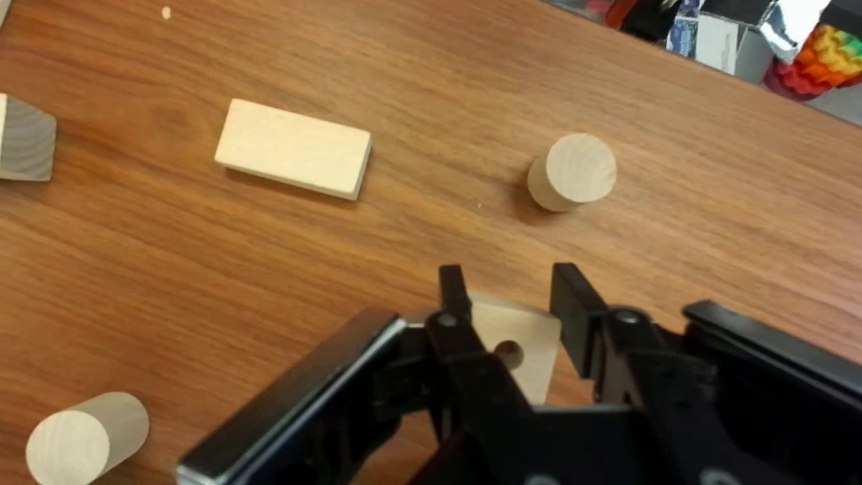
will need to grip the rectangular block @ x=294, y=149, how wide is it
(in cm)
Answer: I'd estimate 3.0 cm.
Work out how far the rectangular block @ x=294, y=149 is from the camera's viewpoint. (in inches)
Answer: About 8.2 in.
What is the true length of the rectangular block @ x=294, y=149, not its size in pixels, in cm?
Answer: Maybe 6.1 cm.
